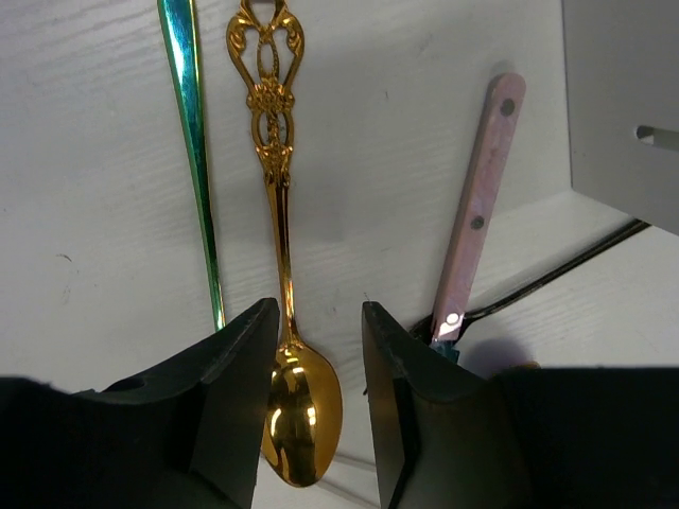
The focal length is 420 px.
[request] Is the spot at (247,442) farther from the camera than the spot at (646,47)?
[reply] No
[request] Which lies at a shorter distance from the camera: the spot at (362,360) or the spot at (347,241)?
[reply] The spot at (347,241)
[request] Give me the range from the camera to the spot at (516,215).
[reply] 18.4 centimeters
